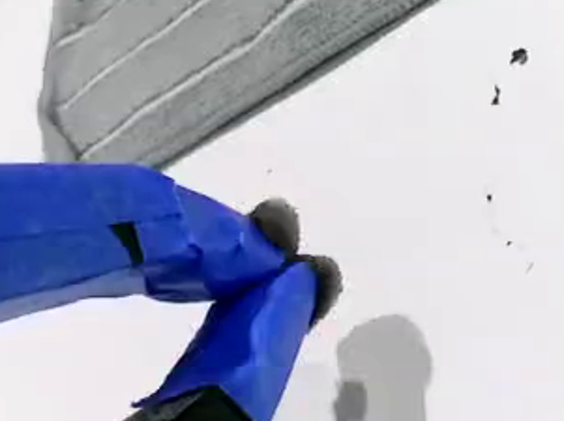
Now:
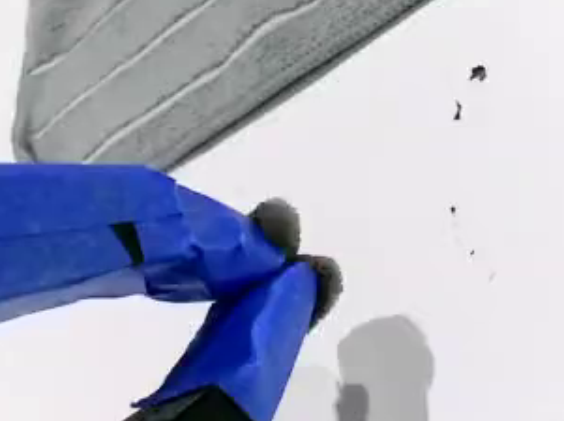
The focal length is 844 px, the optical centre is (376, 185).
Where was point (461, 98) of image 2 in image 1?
[500, 82]
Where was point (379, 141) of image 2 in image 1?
[414, 123]
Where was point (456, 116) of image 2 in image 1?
[494, 101]
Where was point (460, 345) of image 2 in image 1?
[494, 337]
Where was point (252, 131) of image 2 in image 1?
[282, 109]
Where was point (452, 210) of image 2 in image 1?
[489, 198]
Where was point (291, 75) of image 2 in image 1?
[323, 53]
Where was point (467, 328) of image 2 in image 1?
[502, 320]
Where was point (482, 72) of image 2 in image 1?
[523, 55]
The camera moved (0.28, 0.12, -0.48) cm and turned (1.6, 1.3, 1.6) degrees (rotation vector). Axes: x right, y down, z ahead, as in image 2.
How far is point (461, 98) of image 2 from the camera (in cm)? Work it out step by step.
In image 1: (500, 82)
Lens distortion: small
With the camera's turn undone = (500, 82) rotated by (-1.6, -1.3, -1.6) degrees = (478, 103)
Shift in x = 478 - 461 = 17 px
Pixels from centre = 478 - 376 = 102 px
Depth = (focal length · move right - pixels from centre · move ahead) / shift = (844 · 0.28 - 102 · (-0.48)) / 17 = (236.32 - (-48.96)) / 17 = 285.28 / 17 = 16.8 cm
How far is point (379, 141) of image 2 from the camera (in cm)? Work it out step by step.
In image 1: (414, 123)
Lens distortion: small
With the camera's turn undone = (414, 123) rotated by (-1.6, -1.3, -1.6) degrees = (393, 146)
Shift in x = 393 - 379 = 14 px
Pixels from centre = 393 - 376 = 17 px
Depth = (focal length · move right - pixels from centre · move ahead) / shift = (844 · 0.28 - 17 · (-0.48)) / 14 = (236.32 - (-8.16)) / 14 = 244.48 / 14 = 17.5 cm
